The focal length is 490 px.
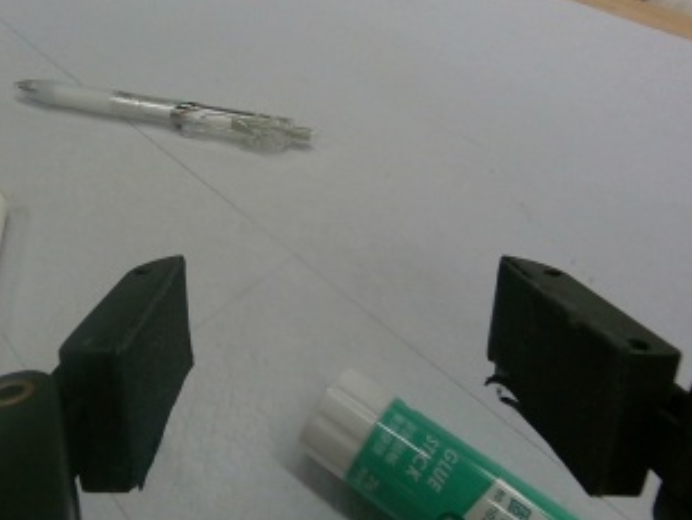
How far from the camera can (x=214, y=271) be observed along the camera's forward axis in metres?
0.173

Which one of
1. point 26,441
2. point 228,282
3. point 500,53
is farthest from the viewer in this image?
point 500,53

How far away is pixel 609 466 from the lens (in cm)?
7.3

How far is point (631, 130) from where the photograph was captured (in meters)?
0.256

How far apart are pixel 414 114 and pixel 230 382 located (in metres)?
0.163

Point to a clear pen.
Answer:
[169, 107]

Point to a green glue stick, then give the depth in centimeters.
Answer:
(429, 473), 11.2 centimeters

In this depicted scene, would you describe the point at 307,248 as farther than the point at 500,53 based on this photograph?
No

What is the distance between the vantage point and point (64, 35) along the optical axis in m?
0.271

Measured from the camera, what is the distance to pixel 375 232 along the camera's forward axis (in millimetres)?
194

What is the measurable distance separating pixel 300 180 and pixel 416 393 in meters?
0.102

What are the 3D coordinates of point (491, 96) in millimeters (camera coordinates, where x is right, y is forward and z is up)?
(75, 265, 85)

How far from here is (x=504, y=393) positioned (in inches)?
6.13

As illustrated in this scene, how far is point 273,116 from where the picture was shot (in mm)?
222

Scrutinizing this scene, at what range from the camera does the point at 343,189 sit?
208 millimetres

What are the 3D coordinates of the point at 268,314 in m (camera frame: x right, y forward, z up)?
(-0.026, 0.164, -0.018)

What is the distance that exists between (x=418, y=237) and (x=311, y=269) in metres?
0.045

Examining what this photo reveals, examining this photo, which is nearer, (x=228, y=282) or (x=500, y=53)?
(x=228, y=282)

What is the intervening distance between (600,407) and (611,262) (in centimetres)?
14.2
